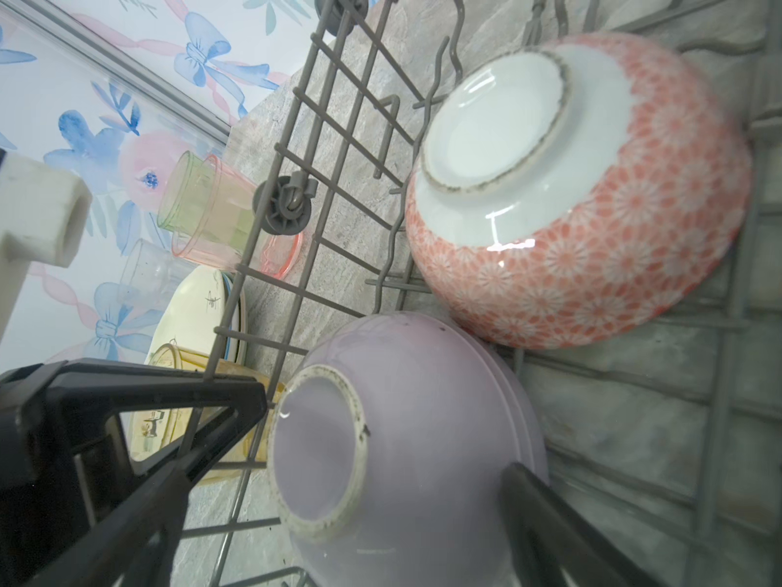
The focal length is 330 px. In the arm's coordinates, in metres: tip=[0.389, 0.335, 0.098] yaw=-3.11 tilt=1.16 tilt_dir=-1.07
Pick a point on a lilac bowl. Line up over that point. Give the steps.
Lilac bowl: at (405, 414)
Spot straight below the gripper: (349, 481)
Gap right in the picture ≈ 0.016 m
Gap up in the picture ≈ 0.017 m
Picture right, in the arm's axes = (cos(yaw), sin(yaw)) = (cos(-3.11), sin(-3.11)) = (-1.000, -0.032)
Picture up, in the arm's axes = (-sin(yaw), cos(yaw)) = (0.032, -1.000)
Move = gap right · picture right + gap up · picture up = 0.016 · (-1.000, -0.032) + 0.017 · (0.032, -1.000) = (-0.015, -0.018) m
Goal = tip + move = (0.389, 0.335) + (-0.015, -0.018) = (0.374, 0.317) m
Distance to move = √((-0.015)² + (-0.018)²) = 0.023 m
Already lined up (within 0.02 m)? 0.023 ≥ 0.02, so no
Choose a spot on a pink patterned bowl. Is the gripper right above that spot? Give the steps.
Pink patterned bowl: at (578, 190)
Spot straight below the gripper: (349, 481)
Gap right in the picture ≈ 0.074 m
Gap up in the picture ≈ 0.069 m
Picture right, in the arm's axes = (cos(yaw), sin(yaw)) = (cos(-3.11), sin(-3.11)) = (-1.000, -0.032)
Picture up, in the arm's axes = (-sin(yaw), cos(yaw)) = (0.032, -1.000)
Move = gap right · picture right + gap up · picture up = 0.074 · (-1.000, -0.032) + 0.069 · (0.032, -1.000) = (-0.072, -0.071) m
Goal = tip + move = (0.389, 0.335) + (-0.072, -0.071) = (0.317, 0.264) m
Distance to move = √((-0.072)² + (-0.071)²) = 0.101 m
Lined up (within 0.02 m)? 0.101 ≥ 0.02, so no
